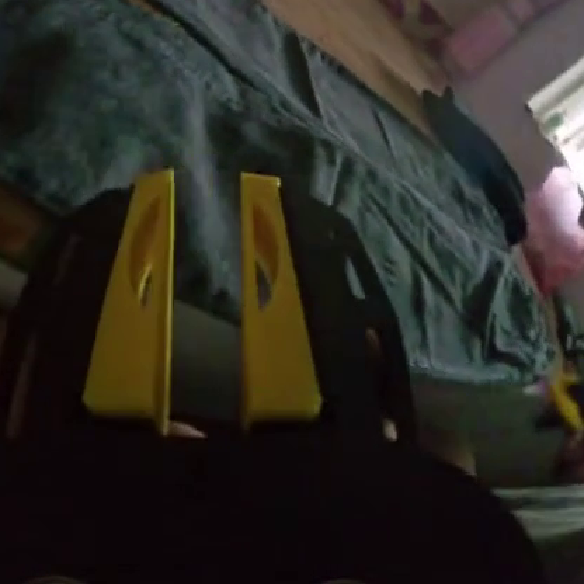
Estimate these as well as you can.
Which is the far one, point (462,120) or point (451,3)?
point (451,3)
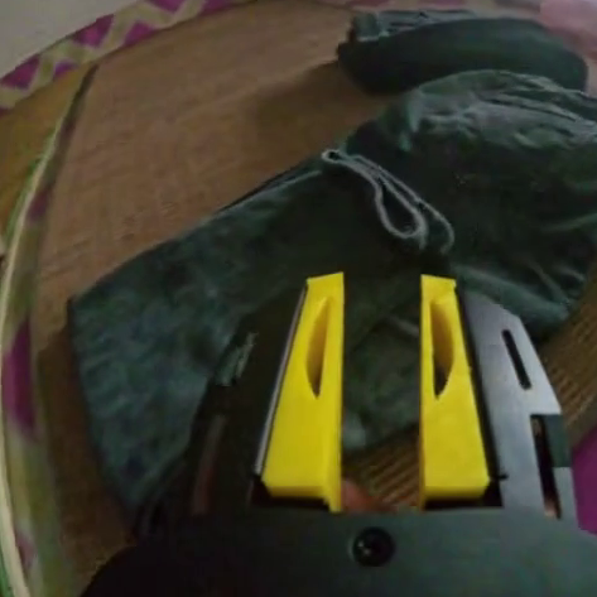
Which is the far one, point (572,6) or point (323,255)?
point (572,6)
